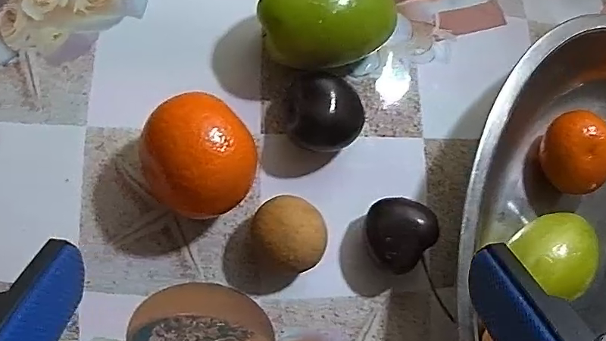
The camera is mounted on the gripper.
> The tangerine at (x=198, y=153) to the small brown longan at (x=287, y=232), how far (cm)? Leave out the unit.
3.9
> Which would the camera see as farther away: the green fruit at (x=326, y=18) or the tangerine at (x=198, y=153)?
green fruit
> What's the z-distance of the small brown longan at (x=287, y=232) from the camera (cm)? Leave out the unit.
14.6
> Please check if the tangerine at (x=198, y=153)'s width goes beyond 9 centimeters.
nope
